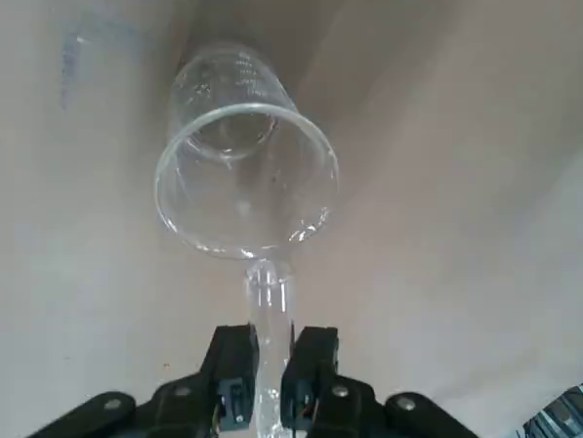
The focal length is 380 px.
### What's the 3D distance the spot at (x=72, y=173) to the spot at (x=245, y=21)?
About 140 millimetres

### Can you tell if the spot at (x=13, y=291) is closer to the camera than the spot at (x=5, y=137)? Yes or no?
No

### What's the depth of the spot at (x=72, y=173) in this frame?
About 238 millimetres

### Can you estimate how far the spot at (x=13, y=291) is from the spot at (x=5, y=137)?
About 126 millimetres

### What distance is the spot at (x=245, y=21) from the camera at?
About 210 millimetres

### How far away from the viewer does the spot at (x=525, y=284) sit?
About 440 millimetres

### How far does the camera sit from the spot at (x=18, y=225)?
About 250 millimetres

